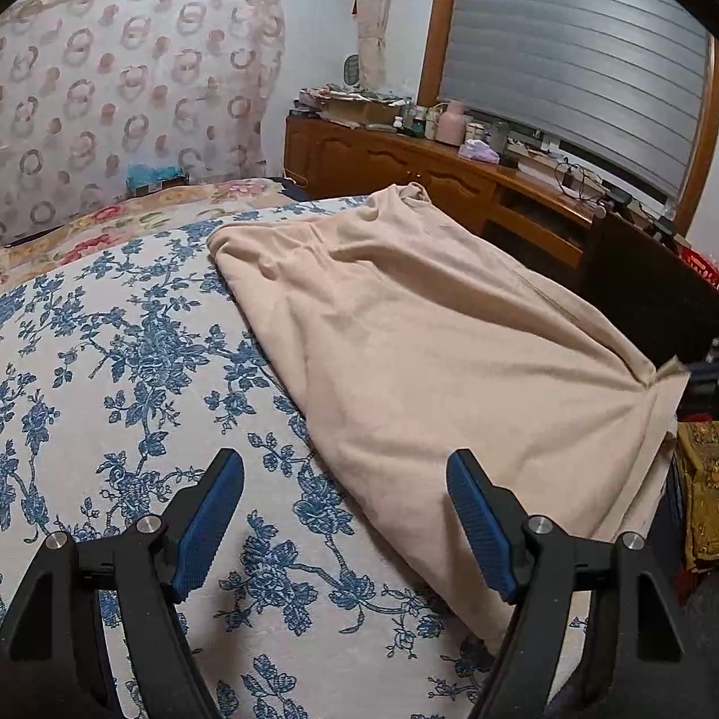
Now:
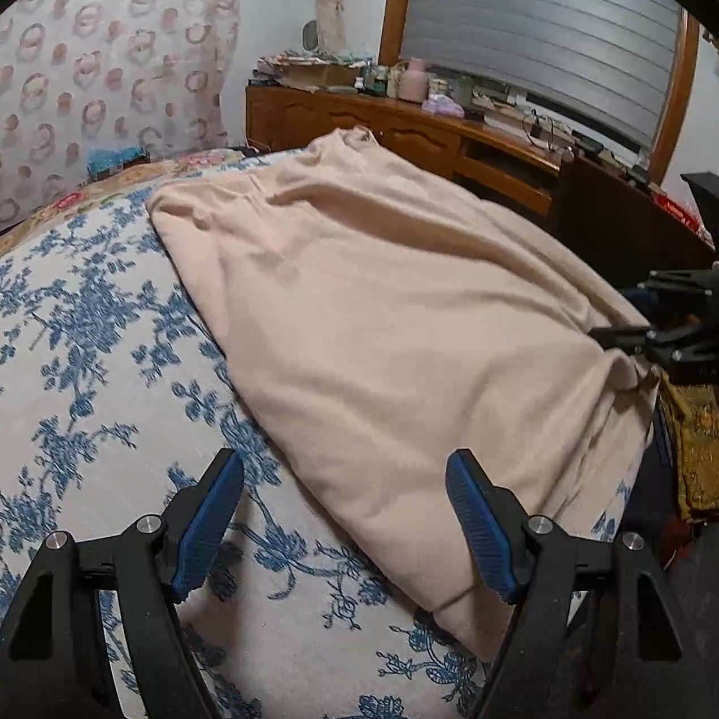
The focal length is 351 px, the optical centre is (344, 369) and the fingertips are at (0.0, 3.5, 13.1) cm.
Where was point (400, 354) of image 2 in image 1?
[457, 416]
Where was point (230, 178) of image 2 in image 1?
[290, 224]
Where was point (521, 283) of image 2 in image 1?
[565, 354]
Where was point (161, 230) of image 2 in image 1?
[226, 273]
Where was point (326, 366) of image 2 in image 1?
[396, 427]
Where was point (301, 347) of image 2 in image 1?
[374, 409]
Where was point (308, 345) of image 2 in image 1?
[380, 408]
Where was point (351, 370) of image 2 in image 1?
[418, 431]
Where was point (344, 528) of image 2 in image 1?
[416, 571]
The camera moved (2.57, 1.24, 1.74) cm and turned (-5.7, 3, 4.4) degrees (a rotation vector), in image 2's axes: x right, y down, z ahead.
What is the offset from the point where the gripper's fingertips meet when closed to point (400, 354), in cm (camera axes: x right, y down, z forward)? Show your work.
Match in image 1: (457, 416)
Lens distortion: too large to triangulate
Depth ≈ 15.3 cm
Right of the camera = (x − centre x) × depth / focal length = (400 − 344) × 15.3 / 351 = 2.4 cm
Down from the camera = (y − centre y) × depth / focal length = (354 − 369) × 15.3 / 351 = -0.7 cm
From the fingertips = (right, down, depth) − fingertips = (2.4, -0.7, 15.3) − (0.0, 3.5, 13.1) = (2.4, -4.2, 2.2) cm
Would closing now pinch that exact spot? no
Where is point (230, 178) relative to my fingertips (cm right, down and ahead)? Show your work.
Match in image 1: (290, 224)
Lens distortion: too large to triangulate
Depth ≈ 25.3 cm
Right of the camera ≈ -9.7 cm
Down from the camera ≈ -16.1 cm
From the fingertips = (right, down, depth) − fingertips = (-9.7, -16.1, 25.3) − (0.0, 3.5, 13.1) = (-9.7, -19.6, 12.2) cm
Would closing now pinch that exact spot? no
